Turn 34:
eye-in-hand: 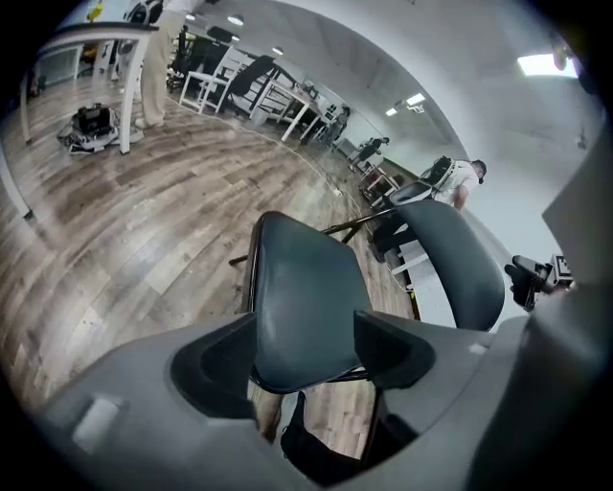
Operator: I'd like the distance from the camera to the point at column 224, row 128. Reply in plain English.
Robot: I'd estimate 1.28 meters.
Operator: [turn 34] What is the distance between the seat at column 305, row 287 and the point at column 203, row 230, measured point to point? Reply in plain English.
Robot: Straight line: 0.61 meters.
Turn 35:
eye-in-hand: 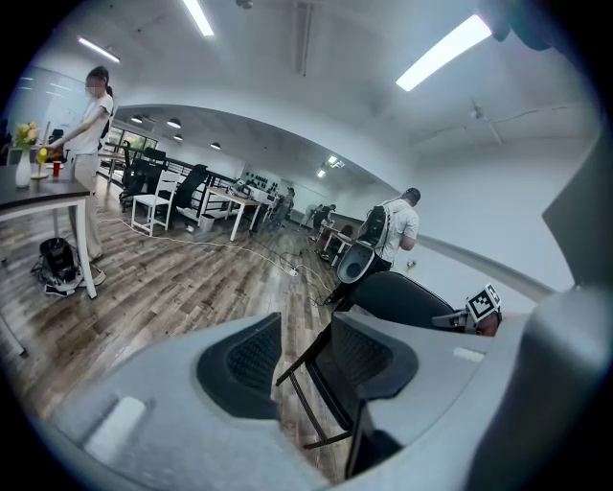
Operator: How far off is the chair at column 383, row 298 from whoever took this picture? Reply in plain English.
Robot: It's about 0.47 meters away.
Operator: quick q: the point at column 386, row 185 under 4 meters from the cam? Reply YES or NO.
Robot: YES.
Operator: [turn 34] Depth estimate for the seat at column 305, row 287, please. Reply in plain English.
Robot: Roughly 0.29 meters.
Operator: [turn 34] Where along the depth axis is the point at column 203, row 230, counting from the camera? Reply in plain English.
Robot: I'd estimate 0.62 meters.
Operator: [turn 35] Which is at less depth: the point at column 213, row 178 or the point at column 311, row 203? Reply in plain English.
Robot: It's the point at column 213, row 178.
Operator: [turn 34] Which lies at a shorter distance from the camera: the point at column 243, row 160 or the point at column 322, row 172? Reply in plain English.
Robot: That's the point at column 243, row 160.
